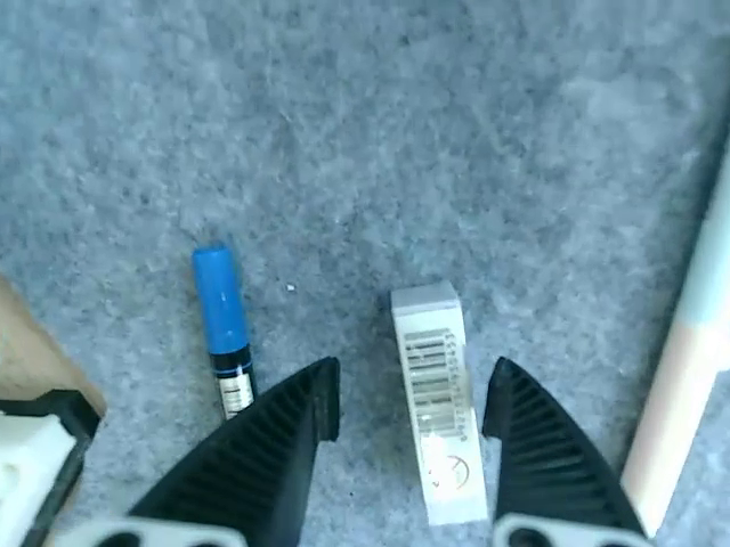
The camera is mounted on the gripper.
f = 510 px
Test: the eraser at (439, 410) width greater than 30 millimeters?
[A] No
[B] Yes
[A]
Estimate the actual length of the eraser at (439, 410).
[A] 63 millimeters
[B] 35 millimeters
[A]
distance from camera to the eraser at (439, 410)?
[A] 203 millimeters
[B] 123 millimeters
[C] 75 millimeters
[B]
